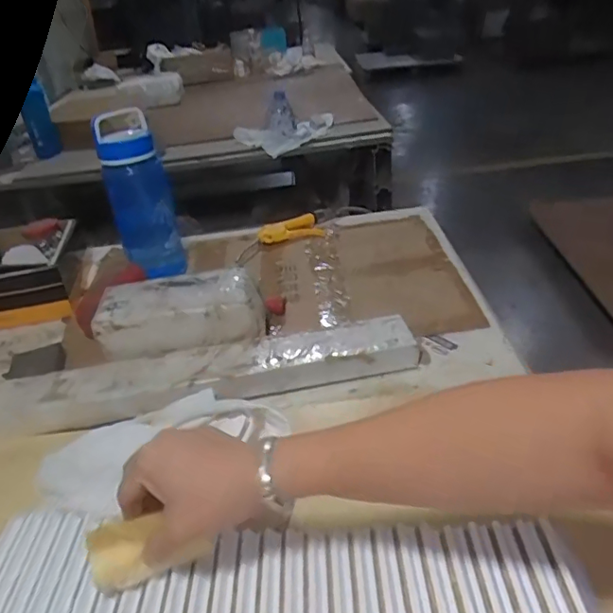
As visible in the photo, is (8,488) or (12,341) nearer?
(8,488)

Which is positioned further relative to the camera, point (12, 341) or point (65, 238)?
point (65, 238)

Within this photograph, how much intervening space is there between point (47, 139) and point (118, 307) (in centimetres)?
124.8

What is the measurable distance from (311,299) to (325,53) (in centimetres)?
211.2

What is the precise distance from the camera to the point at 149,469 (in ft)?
1.25

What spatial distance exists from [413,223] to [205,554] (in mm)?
779

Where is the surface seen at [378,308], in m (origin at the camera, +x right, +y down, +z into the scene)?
(0.109, 0.004, 0.841)

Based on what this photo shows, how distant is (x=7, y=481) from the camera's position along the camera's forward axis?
0.59m

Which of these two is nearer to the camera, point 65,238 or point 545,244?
point 65,238

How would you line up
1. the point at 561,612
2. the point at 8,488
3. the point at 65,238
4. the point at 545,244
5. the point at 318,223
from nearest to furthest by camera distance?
the point at 561,612, the point at 8,488, the point at 65,238, the point at 318,223, the point at 545,244

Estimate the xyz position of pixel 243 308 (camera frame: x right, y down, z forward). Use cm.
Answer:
(-8.1, 0.3, 71.6)

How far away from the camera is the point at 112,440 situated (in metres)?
0.59

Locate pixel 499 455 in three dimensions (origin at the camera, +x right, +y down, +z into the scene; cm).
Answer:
(11.1, 8.6, 32.1)

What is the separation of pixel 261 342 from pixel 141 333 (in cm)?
15.4

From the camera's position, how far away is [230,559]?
426mm

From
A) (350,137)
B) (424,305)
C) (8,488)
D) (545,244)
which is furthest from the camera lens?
(545,244)

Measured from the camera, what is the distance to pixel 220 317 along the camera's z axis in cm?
72.3

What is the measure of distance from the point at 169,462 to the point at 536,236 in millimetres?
2195

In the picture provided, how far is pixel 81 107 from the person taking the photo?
203.5 cm

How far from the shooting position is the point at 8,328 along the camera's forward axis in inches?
36.14

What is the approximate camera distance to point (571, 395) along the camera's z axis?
1.031 ft

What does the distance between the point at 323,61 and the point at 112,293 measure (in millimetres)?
2114

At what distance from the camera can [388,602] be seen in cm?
38.8
